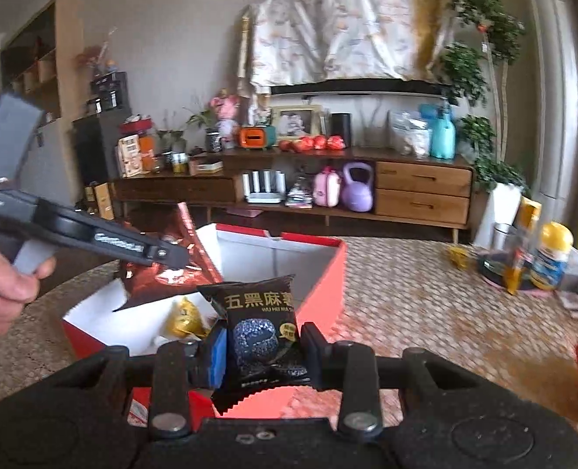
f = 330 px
range to the yellow wrapped snack seen at 184,320 (feet): 1.2
point 218,123 depth estimate (feet): 6.4
point 51,152 distance from viewpoint (feet): 7.9
the yellow wrapped snack seen at 184,320 / point 336,103 distance (feet): 5.7
camera proximity point 402,350 vs point 333,169: point 402,350
camera range to point 336,103 (feet): 5.9
